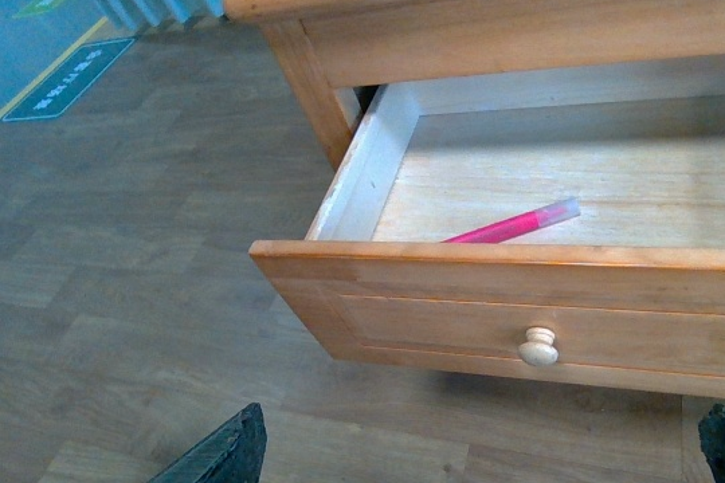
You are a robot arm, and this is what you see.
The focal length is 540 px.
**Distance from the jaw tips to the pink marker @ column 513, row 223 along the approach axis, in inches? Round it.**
13 inches

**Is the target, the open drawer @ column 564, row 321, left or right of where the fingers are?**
right

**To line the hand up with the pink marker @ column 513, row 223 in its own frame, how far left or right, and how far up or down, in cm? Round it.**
6 centimeters right and 9 centimeters down

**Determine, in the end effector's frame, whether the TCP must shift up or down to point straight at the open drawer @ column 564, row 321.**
down

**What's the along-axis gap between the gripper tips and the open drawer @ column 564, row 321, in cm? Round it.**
20 centimeters

